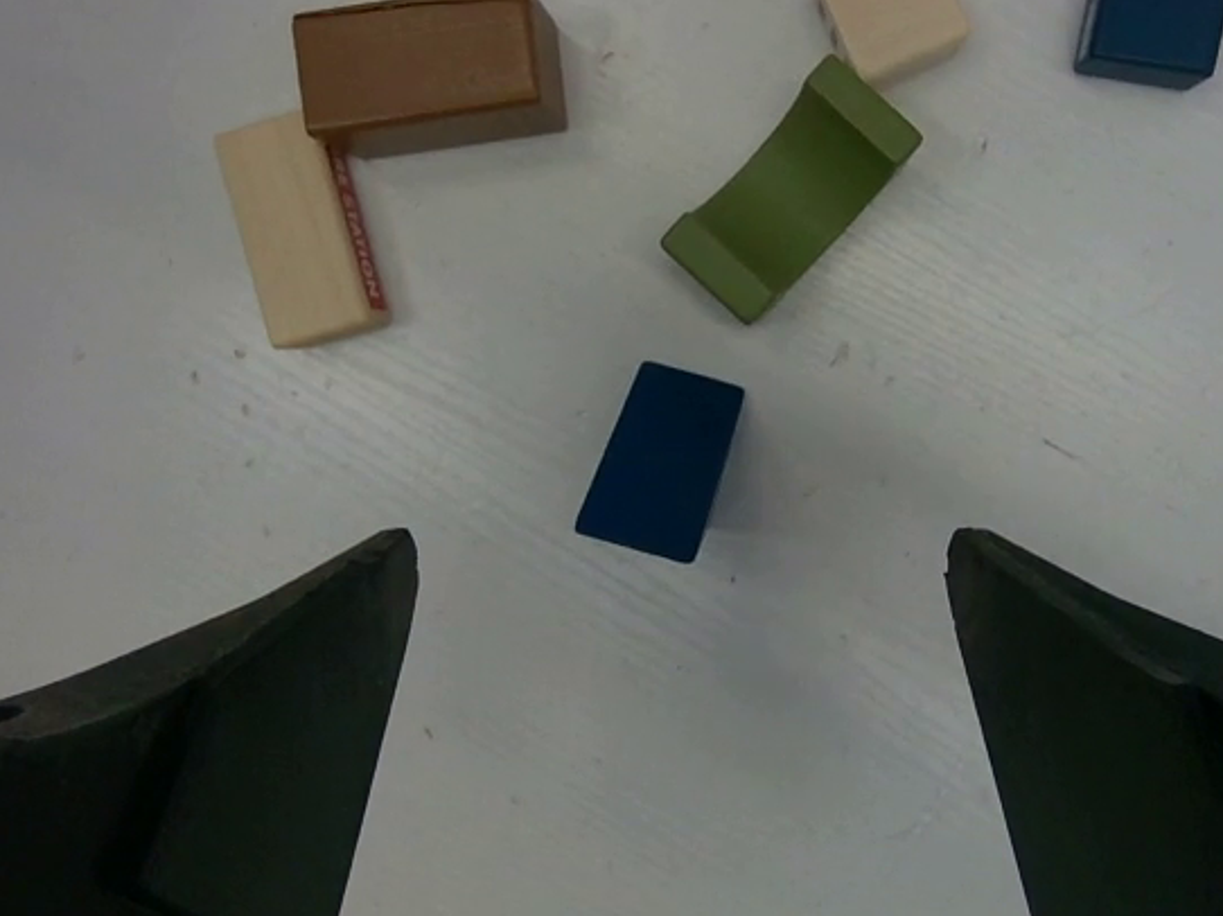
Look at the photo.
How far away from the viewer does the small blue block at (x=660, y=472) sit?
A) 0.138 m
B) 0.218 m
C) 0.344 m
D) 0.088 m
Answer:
B
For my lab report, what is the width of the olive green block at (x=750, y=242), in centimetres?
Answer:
2.8 cm
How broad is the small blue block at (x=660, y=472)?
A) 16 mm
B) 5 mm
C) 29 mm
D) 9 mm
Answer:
C
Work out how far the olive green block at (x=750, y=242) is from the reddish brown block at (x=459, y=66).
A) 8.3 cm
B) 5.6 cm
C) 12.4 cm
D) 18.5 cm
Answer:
A
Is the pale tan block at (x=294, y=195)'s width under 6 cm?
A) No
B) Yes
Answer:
B
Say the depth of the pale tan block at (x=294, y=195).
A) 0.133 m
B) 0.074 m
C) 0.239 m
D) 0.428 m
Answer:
C
